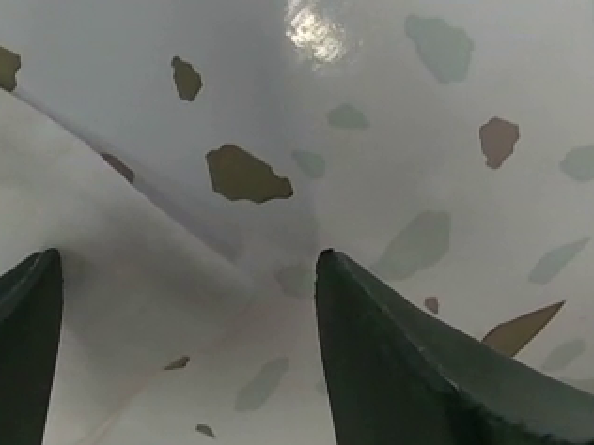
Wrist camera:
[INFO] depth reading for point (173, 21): 5 inches
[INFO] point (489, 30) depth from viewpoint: 6 inches
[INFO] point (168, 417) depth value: 7 inches
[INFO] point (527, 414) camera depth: 3 inches
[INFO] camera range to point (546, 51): 6 inches
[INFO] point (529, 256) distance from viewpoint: 7 inches
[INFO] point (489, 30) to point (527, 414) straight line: 4 inches
